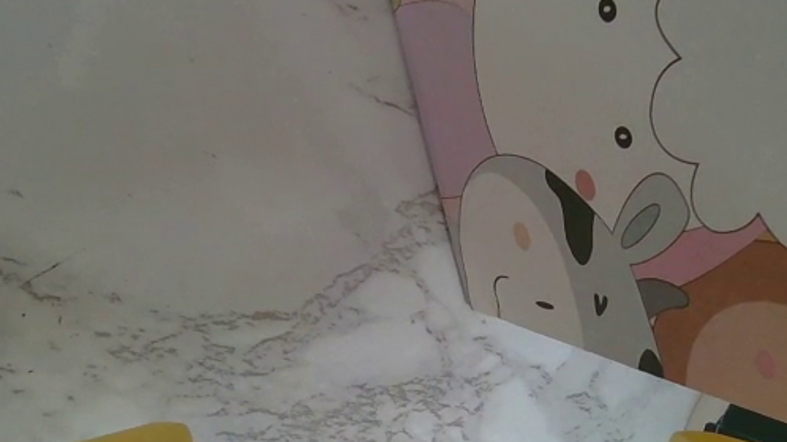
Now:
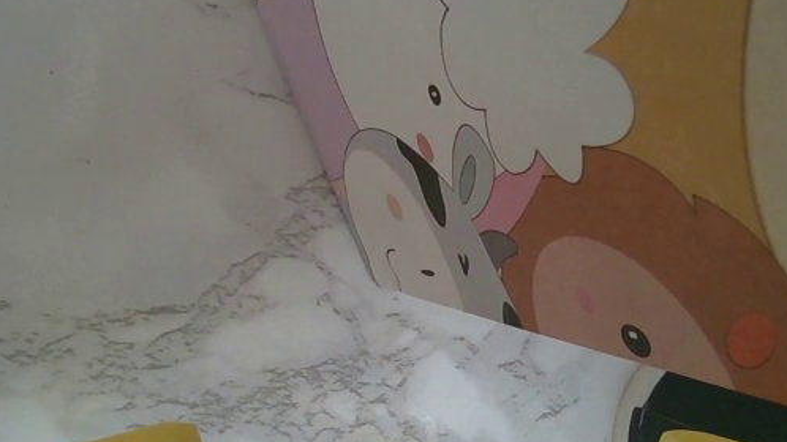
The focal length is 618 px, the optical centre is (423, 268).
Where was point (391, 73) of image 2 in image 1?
[565, 106]
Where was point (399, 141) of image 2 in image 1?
[548, 172]
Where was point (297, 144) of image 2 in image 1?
[414, 157]
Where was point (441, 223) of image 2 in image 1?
[581, 260]
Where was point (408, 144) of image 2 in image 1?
[561, 177]
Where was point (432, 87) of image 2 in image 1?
[622, 129]
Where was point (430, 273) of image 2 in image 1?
[548, 306]
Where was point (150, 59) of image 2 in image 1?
[287, 55]
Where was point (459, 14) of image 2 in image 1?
[693, 66]
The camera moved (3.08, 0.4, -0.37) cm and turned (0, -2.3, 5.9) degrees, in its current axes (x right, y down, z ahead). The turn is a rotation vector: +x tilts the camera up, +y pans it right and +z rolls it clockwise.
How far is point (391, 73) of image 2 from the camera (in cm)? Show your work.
Same point in image 1: (565, 106)
Lens distortion: small
Corrected for the turn = (565, 106) rotated by (0, 2.3, -5.9) degrees = (574, 89)
Disparity in x = 574 − 391 = 183 px
Pixels from centre = 574 − 423 = 151 px
Depth = (focal length × move right − pixels from centre × move ahead) ÷ disparity = (618 × 3.08 − 151 × (-0.37)) ÷ 183 = (1903.44 − (-55.87)) ÷ 183 = 1959.31 ÷ 183 = 10.7 cm
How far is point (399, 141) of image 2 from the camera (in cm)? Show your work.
Same point in image 1: (548, 172)
Lens distortion: small
Corrected for the turn = (548, 172) rotated by (0, 2.3, -5.9) degrees = (563, 157)
Disparity in x = 563 − 399 = 164 px
Pixels from centre = 563 − 423 = 140 px
Depth = (focal length × move right − pixels from centre × move ahead) ÷ disparity = (618 × 3.08 − 140 × (-0.37)) ÷ 164 = (1903.44 − (-51.8)) ÷ 164 = 1955.24 ÷ 164 = 11.9 cm
